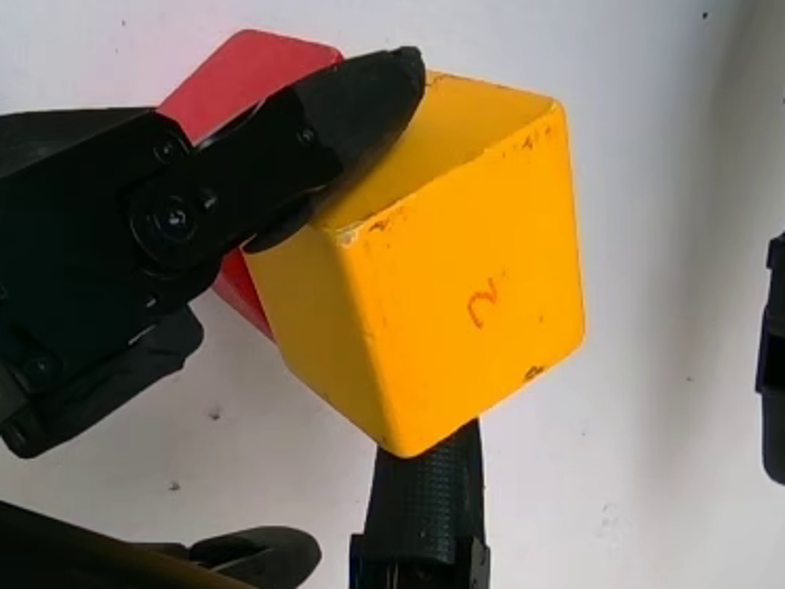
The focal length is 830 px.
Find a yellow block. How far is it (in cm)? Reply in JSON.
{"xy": [443, 270], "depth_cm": 13.4}
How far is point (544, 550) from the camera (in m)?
0.366
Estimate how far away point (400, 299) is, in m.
0.130
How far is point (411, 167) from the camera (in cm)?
12.9
